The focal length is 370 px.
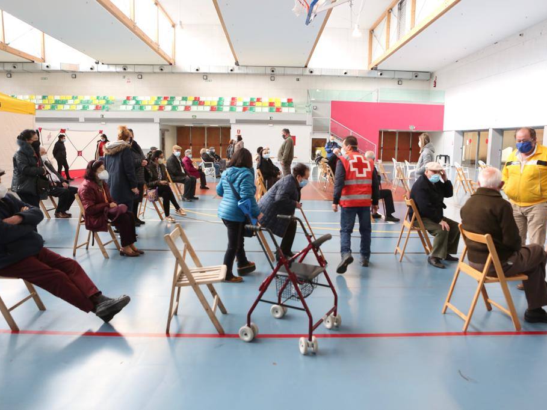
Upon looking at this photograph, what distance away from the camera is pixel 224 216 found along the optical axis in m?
4.02

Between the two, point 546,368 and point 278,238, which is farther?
point 278,238

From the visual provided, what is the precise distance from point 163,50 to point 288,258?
2226cm

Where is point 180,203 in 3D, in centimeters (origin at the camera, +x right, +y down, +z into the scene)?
(-235, -4, 946)

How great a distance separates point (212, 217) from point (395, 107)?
19.2 metres

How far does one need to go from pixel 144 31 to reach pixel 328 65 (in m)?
11.7

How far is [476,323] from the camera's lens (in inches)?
128

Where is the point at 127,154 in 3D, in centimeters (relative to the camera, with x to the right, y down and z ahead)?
(-216, -74, 556)

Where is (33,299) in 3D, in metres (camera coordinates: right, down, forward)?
(-2.25, 0.88, 3.56)

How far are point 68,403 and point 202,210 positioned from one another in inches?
252

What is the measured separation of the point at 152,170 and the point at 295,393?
6.16 meters

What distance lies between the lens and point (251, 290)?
13.1 ft

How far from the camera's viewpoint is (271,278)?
112 inches

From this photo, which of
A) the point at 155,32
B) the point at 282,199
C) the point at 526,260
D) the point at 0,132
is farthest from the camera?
the point at 155,32

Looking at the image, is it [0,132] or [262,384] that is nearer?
[262,384]

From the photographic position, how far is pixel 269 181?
9271 mm

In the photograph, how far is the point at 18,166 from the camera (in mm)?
5715

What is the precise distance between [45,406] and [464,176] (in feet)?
34.7

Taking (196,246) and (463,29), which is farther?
(463,29)

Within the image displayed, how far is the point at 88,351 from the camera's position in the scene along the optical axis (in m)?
2.84

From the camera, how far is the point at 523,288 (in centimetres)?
363

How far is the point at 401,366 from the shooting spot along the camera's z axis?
263cm

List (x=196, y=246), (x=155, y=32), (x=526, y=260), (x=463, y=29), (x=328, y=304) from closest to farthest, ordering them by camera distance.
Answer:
1. (x=526, y=260)
2. (x=328, y=304)
3. (x=196, y=246)
4. (x=463, y=29)
5. (x=155, y=32)
